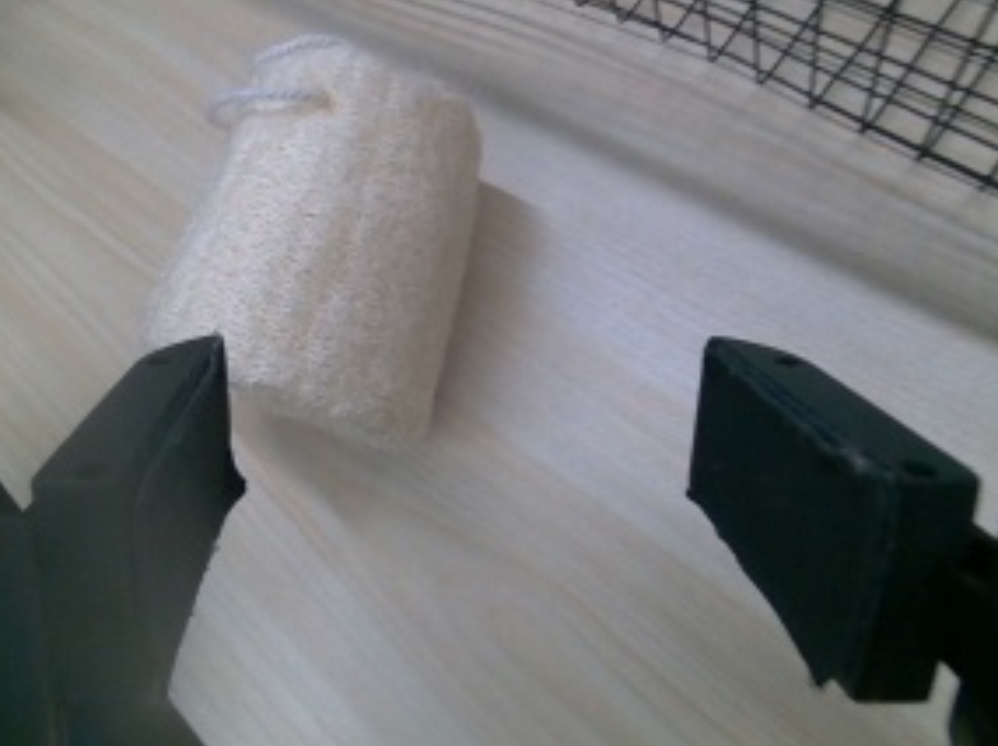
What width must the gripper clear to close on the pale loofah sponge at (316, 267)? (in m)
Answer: approximately 0.055 meters
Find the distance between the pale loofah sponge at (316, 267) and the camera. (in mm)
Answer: approximately 150 millimeters
